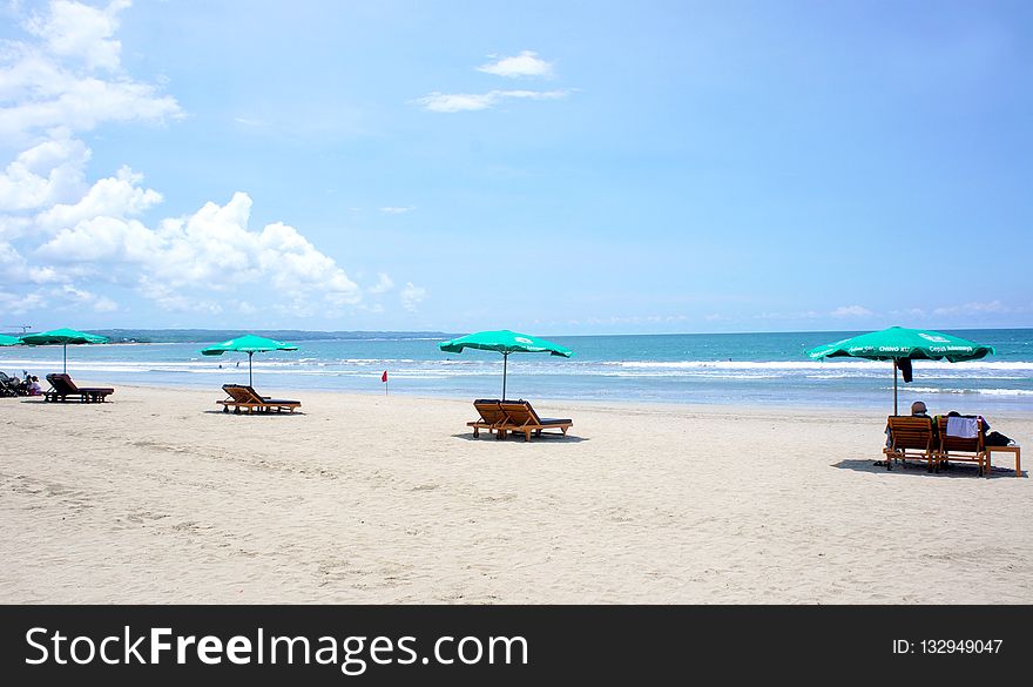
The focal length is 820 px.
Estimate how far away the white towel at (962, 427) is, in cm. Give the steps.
Opposite edges: (946, 426), (979, 429)
True span ≈ 41.5 cm
Apparent span = √((979 − 946)² + (429 − 426)²) = 33 px
Depth = focal length × true span / apparent span = 820 × 41.5 / 33 = 1031.2 cm
